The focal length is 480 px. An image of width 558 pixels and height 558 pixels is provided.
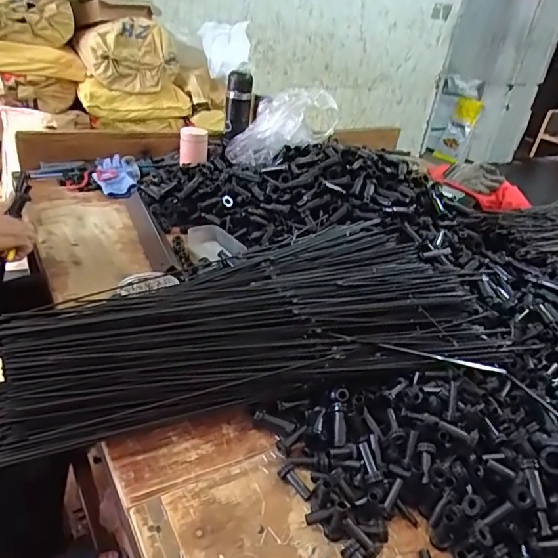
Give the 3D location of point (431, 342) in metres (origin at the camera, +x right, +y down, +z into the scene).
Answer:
(0.183, 0.076, 0.577)

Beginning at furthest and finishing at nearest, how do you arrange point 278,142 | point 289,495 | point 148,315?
point 278,142
point 148,315
point 289,495

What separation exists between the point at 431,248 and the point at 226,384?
45.2cm

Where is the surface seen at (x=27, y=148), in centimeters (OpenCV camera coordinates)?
(-56.1, -29.3, 107.8)

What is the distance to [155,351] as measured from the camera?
509mm

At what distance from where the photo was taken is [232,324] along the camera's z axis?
543 millimetres

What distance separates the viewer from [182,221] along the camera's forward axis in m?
0.931

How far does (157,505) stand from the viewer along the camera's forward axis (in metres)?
0.442

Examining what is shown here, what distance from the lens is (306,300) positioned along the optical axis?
0.572 metres

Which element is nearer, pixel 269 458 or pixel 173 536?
pixel 173 536

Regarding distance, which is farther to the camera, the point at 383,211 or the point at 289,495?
the point at 383,211

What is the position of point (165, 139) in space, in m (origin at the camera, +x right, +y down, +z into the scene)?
(-0.280, -0.345, 1.193)

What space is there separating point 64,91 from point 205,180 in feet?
5.004

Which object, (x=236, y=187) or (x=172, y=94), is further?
(x=172, y=94)

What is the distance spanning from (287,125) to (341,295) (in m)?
0.640

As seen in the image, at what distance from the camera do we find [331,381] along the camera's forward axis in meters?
0.545

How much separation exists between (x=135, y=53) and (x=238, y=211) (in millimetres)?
1378

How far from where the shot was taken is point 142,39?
6.235ft

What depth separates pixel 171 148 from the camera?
1.197 meters

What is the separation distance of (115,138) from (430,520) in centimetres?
102.6

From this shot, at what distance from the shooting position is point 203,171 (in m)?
1.038

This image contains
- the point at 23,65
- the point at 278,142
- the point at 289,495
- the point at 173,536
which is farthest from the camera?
the point at 23,65

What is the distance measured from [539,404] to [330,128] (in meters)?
0.733
